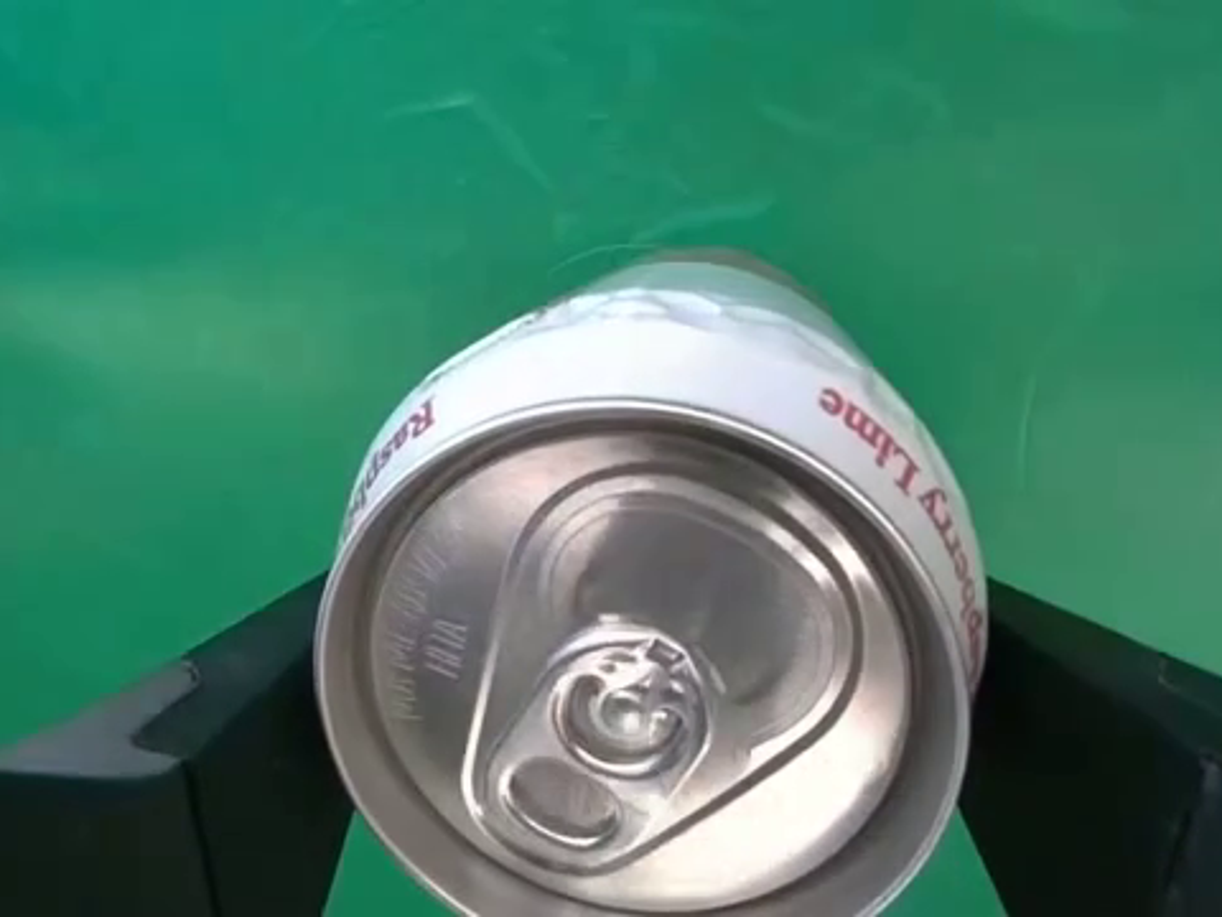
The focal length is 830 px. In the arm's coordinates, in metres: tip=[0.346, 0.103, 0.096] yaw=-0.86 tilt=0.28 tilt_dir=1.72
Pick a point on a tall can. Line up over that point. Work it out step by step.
Tall can: at (653, 620)
Going straight down, the gripper lands at: (663, 595)
Gap right in the picture ≈ 0.003 m
Gap up in the picture ≈ 0.009 m (as if seen from straight overhead; perspective puts the point's pixel below the landing spot)
Picture right, in the arm's axes = (cos(yaw), sin(yaw)) = (cos(-0.86), sin(-0.86)) = (0.652, -0.758)
Picture up, in the arm's axes = (-sin(yaw), cos(yaw)) = (0.758, 0.652)
Move = gap right × picture right + gap up × picture up = 0.003 × (0.652, -0.758) + 0.009 × (0.758, 0.652) = (0.009, 0.004) m
New position = tip + move = (0.346, 0.103) + (0.009, 0.004) = (0.355, 0.107) m
Distance to move = √(0.009² + 0.004²) = 0.010 m
Lined up already (within 0.02 m)? 0.010 < 0.02, so yes
